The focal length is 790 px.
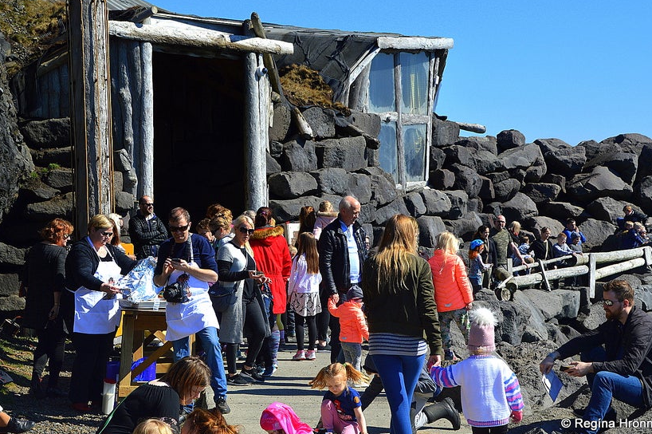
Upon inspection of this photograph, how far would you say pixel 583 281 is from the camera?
63.1 ft

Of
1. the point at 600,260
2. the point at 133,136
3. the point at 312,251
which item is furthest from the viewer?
the point at 600,260

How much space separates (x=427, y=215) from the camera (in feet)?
59.7

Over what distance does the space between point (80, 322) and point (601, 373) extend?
171 inches

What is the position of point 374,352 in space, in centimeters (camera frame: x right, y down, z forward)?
(34, 94, 554)

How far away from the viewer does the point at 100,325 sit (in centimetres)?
687

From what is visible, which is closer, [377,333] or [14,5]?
[377,333]

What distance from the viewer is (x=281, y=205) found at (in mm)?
13968

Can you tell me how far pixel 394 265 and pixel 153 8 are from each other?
8.37 meters

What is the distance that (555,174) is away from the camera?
83.9 feet

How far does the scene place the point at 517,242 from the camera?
19.6 metres

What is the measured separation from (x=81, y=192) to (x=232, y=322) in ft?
12.4

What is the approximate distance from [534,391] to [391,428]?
342 centimetres

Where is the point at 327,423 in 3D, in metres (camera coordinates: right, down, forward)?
(0.01, 1.49, 5.75)

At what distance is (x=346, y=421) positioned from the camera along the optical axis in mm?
5759

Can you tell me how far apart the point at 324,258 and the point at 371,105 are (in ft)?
34.5

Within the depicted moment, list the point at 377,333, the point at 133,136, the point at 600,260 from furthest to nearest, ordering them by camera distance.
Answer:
the point at 600,260 → the point at 133,136 → the point at 377,333

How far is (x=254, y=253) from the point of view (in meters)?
8.72

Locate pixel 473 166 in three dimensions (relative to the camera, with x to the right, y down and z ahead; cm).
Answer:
(416, -142, 2239)

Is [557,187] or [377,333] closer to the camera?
[377,333]

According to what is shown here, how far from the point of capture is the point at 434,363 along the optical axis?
5567mm

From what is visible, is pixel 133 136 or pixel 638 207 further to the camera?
pixel 638 207

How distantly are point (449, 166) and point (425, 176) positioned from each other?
2.54 meters
